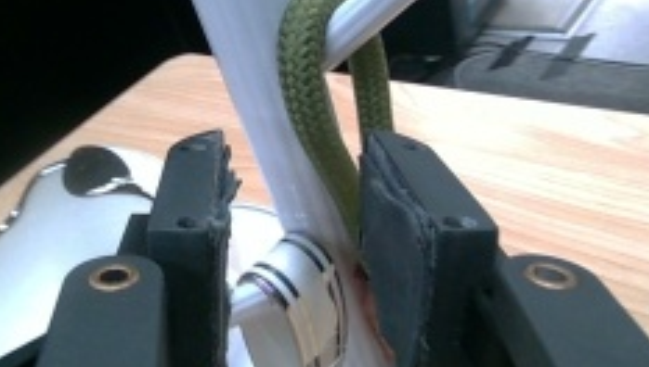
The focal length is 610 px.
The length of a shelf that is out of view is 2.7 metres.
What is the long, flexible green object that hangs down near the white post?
It is a braided rope or cord.
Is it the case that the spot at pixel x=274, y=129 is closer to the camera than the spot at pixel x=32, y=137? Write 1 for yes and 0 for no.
1
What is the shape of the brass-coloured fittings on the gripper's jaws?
Round rings
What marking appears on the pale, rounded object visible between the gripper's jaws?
Dark stripes
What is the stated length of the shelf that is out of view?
The stated length of the shelf is 2.7 metres.
